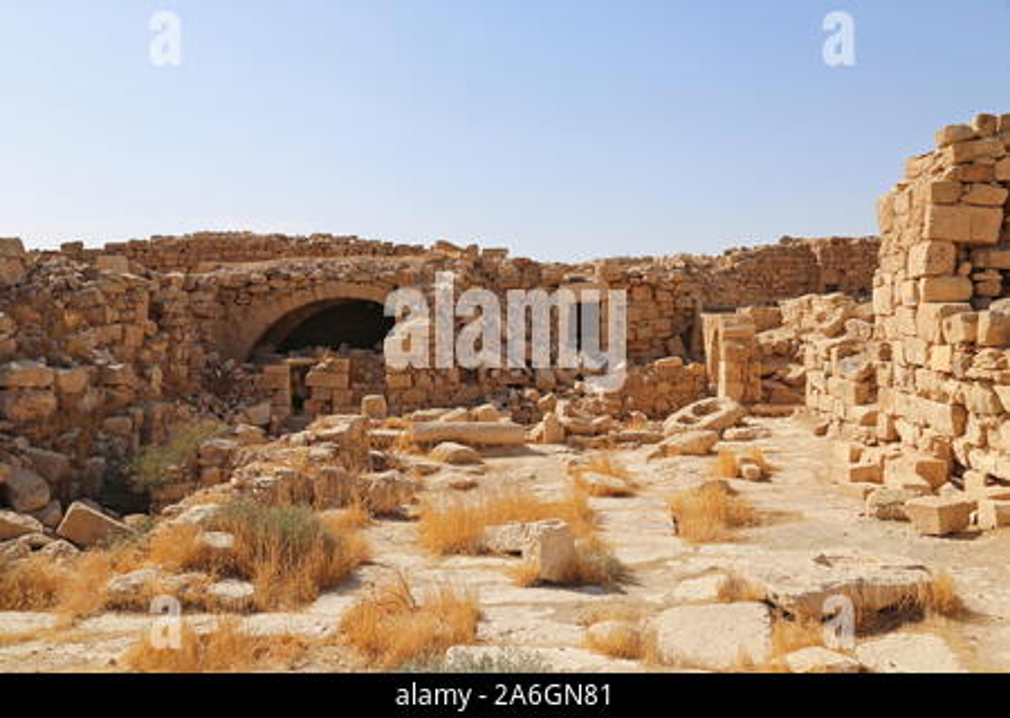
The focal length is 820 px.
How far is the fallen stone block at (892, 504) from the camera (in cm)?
608.0
